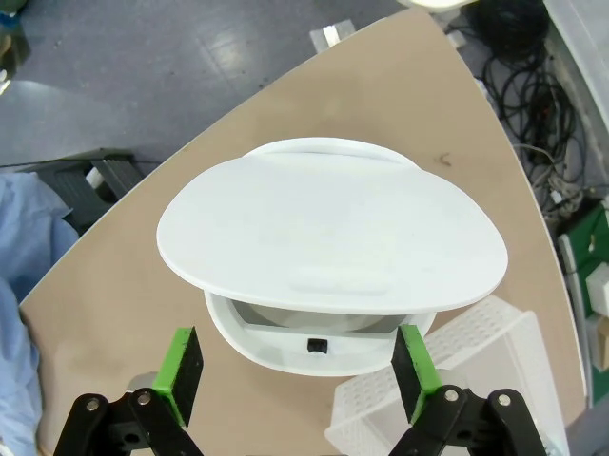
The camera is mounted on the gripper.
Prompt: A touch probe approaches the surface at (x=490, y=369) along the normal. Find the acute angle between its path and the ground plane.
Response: 89 degrees.

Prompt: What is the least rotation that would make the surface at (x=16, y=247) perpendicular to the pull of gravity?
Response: 88 degrees.

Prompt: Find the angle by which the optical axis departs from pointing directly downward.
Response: 11 degrees.

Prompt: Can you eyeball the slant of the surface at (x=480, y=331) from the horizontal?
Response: 82 degrees.

